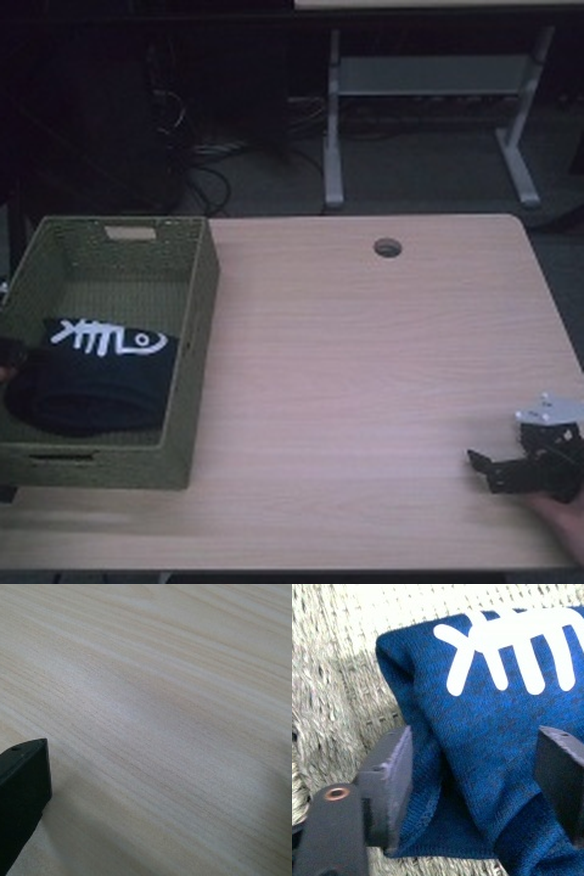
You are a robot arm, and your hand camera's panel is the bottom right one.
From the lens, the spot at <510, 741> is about 142 mm away.
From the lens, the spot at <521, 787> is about 137 mm away.
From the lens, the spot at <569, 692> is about 148 mm away.
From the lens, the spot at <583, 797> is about 69 mm away.
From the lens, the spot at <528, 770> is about 140 mm away.
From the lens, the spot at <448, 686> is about 135 mm away.
